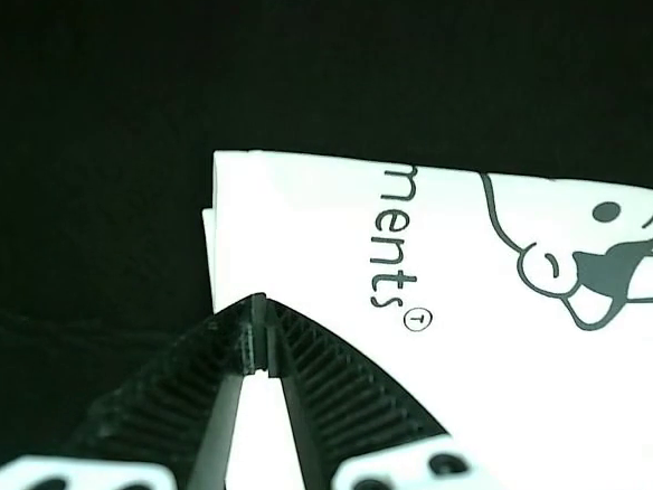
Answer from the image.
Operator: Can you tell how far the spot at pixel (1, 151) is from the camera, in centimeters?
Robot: The distance between the lens and the spot at pixel (1, 151) is 18 centimeters.
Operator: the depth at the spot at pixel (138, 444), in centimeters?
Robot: In camera coordinates, the spot at pixel (138, 444) has a depth of 8 centimeters.
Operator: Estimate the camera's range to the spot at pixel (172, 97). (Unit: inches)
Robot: Seen from the camera, the spot at pixel (172, 97) lies at a depth of 7 inches.
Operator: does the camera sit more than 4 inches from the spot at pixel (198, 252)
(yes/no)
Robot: Yes.
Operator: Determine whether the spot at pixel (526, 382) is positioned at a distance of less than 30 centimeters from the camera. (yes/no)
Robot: Yes.
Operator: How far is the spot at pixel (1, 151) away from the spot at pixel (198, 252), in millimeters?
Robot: As the crow flies, the spot at pixel (1, 151) to the spot at pixel (198, 252) is 81 millimeters.
